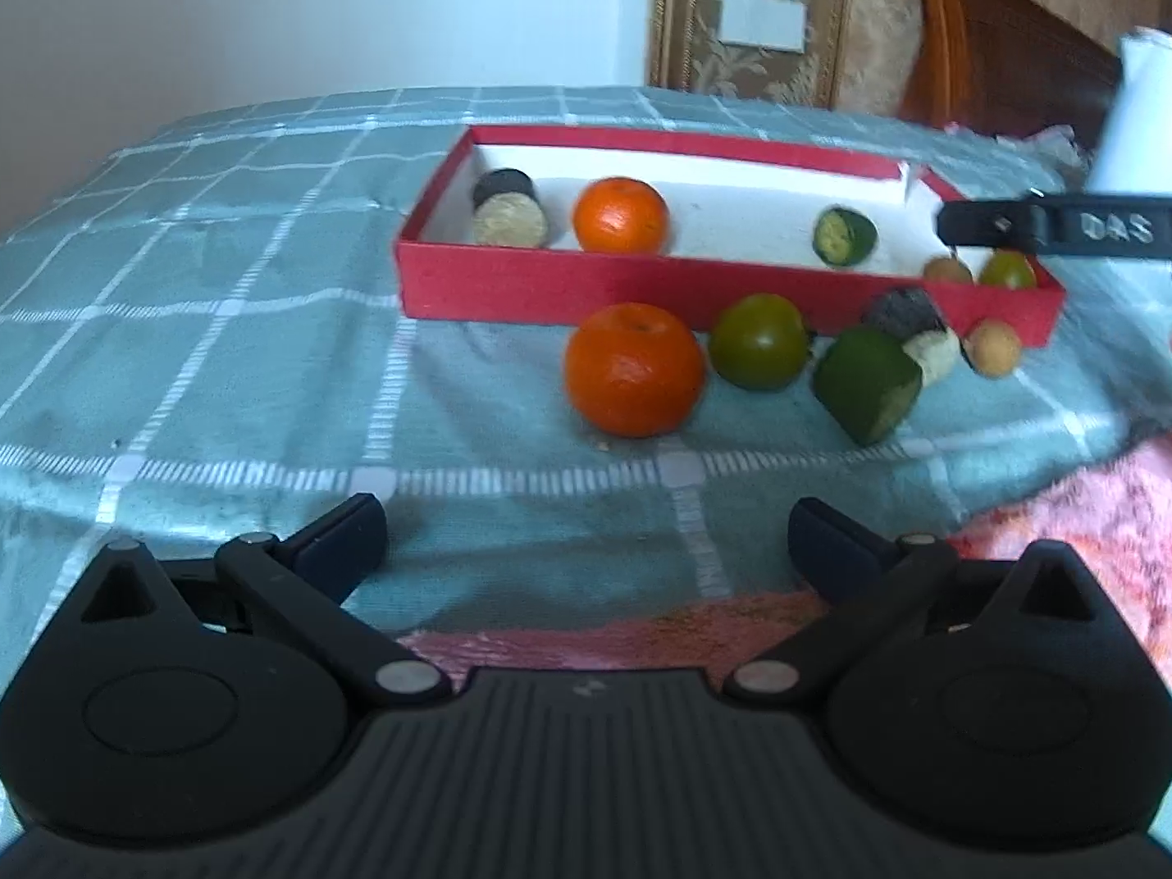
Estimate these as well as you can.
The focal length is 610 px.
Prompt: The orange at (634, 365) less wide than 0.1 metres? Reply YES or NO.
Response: YES.

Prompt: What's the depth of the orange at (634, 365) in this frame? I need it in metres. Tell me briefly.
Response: The z-distance from the camera to the orange at (634, 365) is 0.174 metres.

